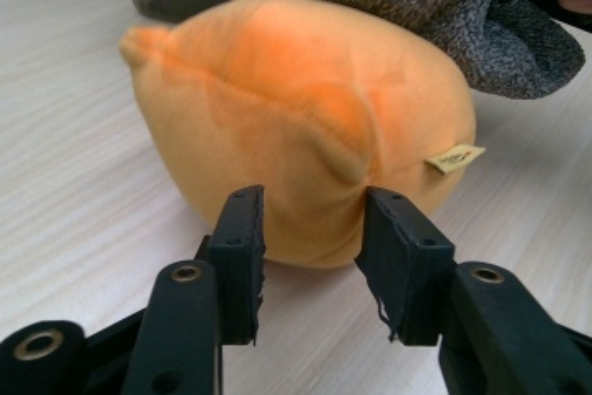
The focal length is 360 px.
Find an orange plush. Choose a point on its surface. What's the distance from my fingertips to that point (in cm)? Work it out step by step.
Where the fingertips would meet: at (314, 223), depth ≈ 11.4 cm
Orange plush: at (305, 125), depth ≈ 11.6 cm
Forward = object depth - fingertip depth = 11.6 - 11.4 = 0.2 cm
Right of the fingertips ≈ -0.2 cm
Down from the fingertips ≈ -3.1 cm
Total distance = sqrt(forward^2 + right^2 + down^2) = sqrt(0.2^2 + (-0.2)^2 + (-3.1)^2) = 3.1 cm
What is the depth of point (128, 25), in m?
0.297
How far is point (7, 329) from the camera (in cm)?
14.9
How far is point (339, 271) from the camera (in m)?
0.177
